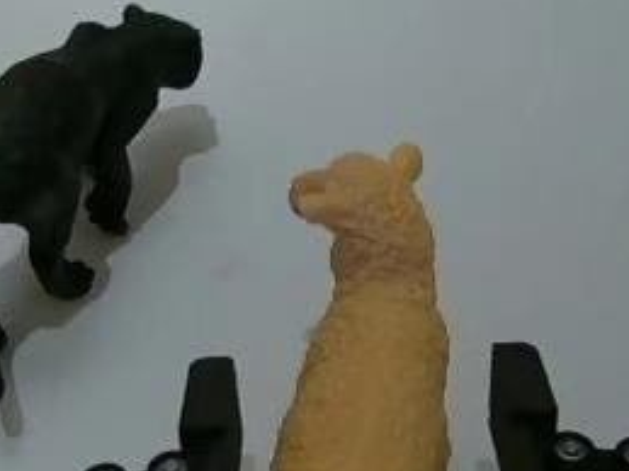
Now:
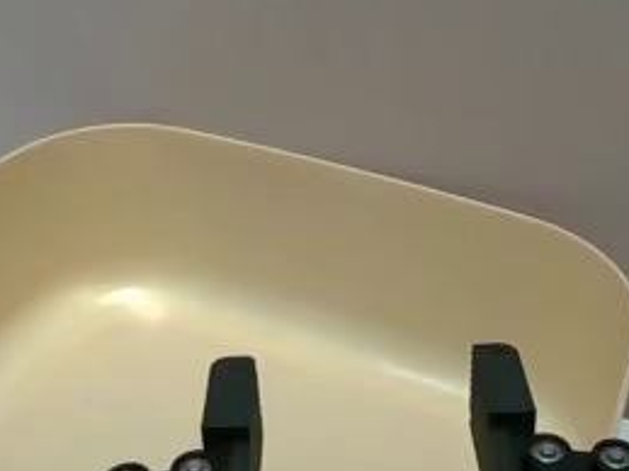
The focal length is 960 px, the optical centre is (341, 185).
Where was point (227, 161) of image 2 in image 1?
out of view
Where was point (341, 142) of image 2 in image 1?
out of view
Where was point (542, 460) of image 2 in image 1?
on the gripper
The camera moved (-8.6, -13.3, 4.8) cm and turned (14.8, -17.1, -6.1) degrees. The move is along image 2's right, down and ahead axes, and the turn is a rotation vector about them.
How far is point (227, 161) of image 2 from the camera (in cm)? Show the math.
Match in image 1: out of view, so can't triangulate
Estimated depth ~ 38.3 cm
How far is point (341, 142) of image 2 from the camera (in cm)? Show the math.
Match in image 1: out of view, so can't triangulate
Estimated depth ~ 37.0 cm
